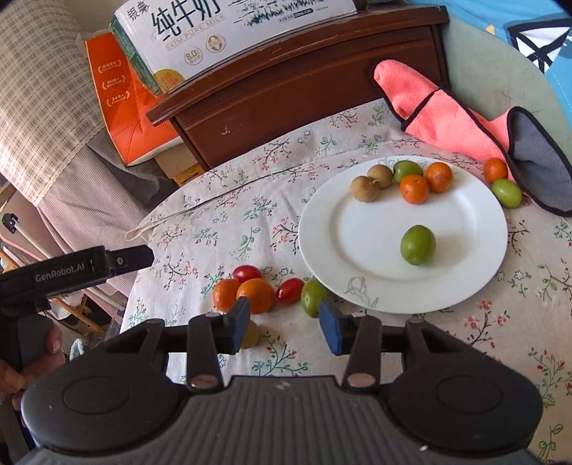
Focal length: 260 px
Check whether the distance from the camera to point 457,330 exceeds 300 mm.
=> no
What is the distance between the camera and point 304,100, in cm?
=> ~36.0 cm
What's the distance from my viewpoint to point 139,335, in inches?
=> ~3.0 in
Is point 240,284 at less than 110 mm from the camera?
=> no
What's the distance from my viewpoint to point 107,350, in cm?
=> ~6.2 cm
